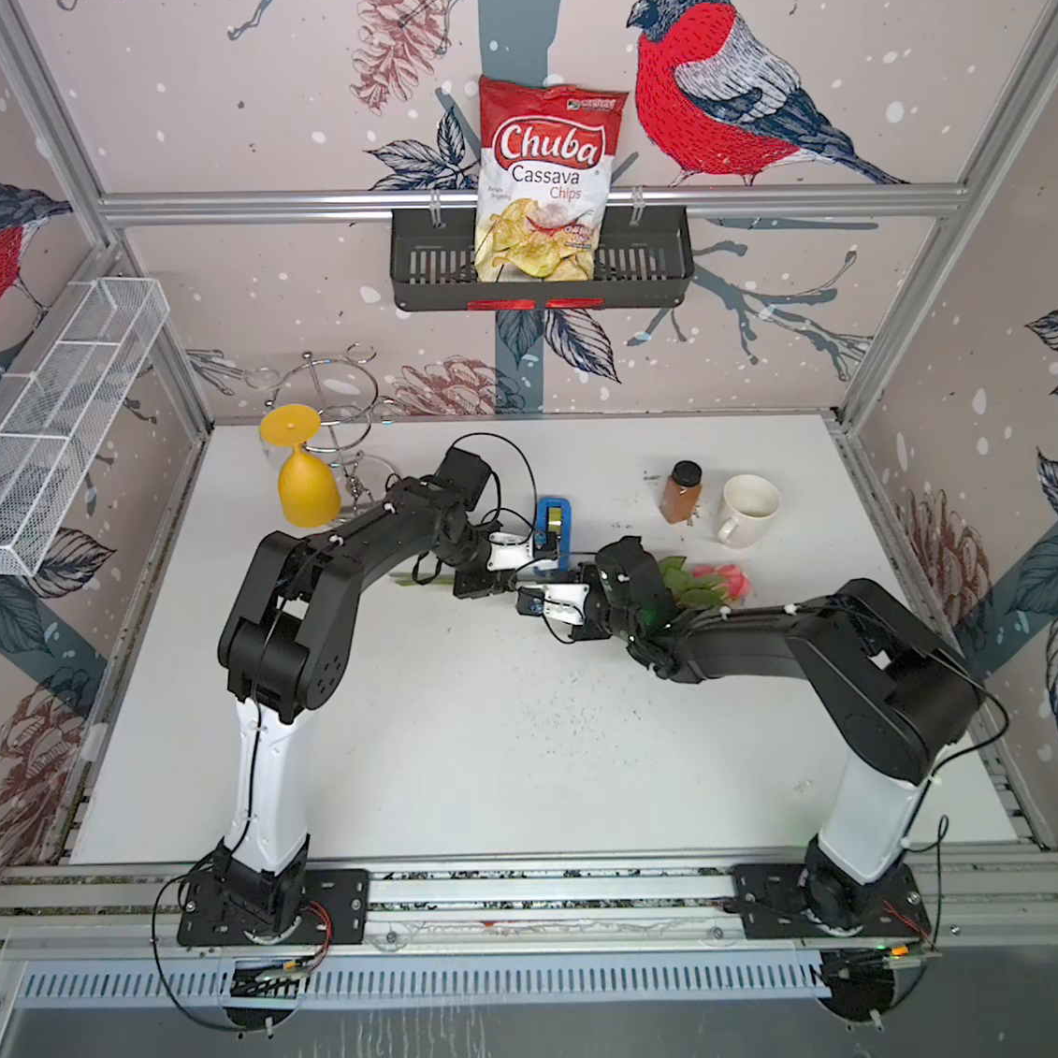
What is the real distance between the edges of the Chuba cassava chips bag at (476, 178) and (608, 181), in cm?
16.8
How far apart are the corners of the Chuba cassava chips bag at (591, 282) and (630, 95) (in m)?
0.228
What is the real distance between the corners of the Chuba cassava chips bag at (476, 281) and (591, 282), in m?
0.154
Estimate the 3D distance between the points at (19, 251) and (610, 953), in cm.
105.5
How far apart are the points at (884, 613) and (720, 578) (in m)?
0.413
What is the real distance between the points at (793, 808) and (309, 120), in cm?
105.8
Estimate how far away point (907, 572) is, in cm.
106.8
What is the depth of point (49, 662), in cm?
86.8
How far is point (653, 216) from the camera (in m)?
0.939
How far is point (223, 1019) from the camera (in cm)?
68.8
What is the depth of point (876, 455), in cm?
122.2
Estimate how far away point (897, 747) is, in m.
0.483
